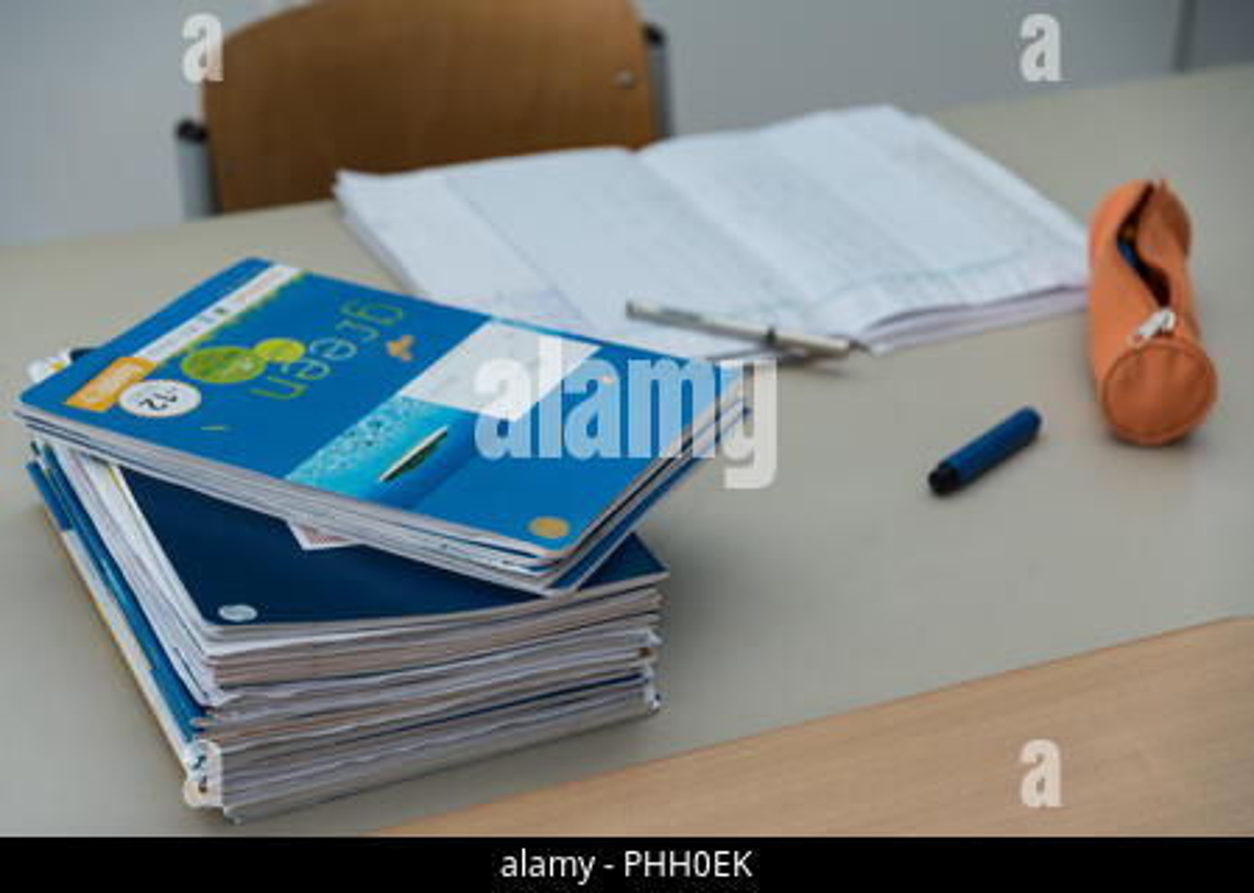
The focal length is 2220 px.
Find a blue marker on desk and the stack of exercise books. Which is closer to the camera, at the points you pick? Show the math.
Blue marker on desk: at (984, 450), depth ~ 112.4 cm
Stack of exercise books: at (364, 528), depth ~ 94.7 cm
Compare the depths: 94.7 < 112.4
Closer to the camera: stack of exercise books
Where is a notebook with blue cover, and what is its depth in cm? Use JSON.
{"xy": [375, 417], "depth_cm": 100.7}
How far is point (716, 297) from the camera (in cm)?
126.9
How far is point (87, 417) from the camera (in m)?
1.002
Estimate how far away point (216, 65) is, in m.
1.481
